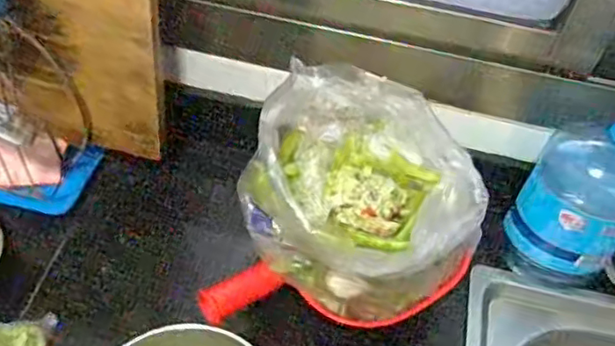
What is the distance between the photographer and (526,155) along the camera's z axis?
622 mm

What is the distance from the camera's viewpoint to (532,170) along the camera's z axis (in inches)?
24.34

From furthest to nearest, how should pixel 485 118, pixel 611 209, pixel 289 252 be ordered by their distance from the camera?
pixel 485 118 → pixel 611 209 → pixel 289 252

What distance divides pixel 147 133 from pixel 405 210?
0.944ft

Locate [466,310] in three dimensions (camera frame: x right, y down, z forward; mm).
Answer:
(173, 150, 651)

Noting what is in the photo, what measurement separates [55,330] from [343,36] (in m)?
0.441

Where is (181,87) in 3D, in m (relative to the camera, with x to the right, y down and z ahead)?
(-0.144, -0.098, 0.683)

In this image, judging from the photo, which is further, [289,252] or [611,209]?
[611,209]

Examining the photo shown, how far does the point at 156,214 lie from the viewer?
68.4cm

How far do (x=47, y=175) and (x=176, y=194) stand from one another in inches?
6.35

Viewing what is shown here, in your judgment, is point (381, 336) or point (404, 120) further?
point (381, 336)

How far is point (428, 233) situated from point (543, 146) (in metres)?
0.195

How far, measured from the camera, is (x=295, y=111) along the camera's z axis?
60.8cm

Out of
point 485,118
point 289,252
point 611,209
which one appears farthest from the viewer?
point 485,118

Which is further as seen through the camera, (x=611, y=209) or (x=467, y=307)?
(x=467, y=307)

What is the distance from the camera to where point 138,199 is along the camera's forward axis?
683 mm

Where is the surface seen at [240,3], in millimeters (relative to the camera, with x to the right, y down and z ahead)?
(-74, -186, 657)

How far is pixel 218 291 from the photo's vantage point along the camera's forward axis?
0.553 metres

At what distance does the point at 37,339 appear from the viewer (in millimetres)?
579

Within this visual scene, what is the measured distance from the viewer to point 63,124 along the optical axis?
2.091ft

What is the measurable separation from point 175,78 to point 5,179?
228 millimetres

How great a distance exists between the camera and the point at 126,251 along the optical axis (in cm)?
67.3

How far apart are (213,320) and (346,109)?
0.807 ft
